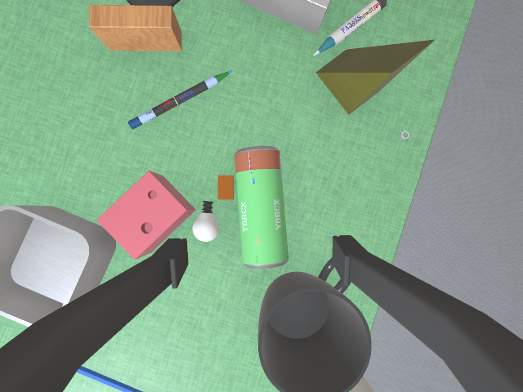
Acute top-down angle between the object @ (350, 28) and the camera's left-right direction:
39°
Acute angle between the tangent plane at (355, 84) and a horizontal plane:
90°
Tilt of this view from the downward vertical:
3°
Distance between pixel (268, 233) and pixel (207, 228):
2.8 in
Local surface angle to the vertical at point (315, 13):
0°
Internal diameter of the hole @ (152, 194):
0.4 in
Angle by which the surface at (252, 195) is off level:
20°
